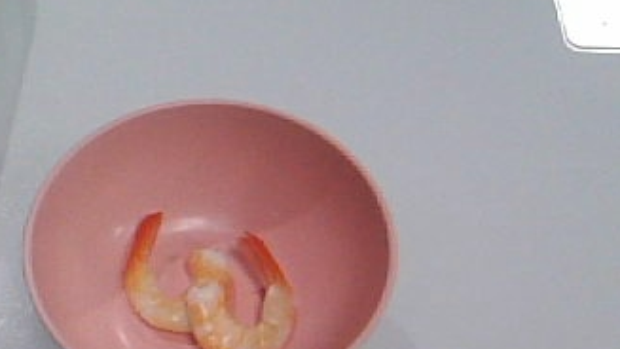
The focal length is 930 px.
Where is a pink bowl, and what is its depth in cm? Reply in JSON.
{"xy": [228, 169], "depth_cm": 39.1}
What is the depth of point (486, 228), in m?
0.41
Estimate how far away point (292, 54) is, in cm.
47.5
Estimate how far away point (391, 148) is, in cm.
43.9
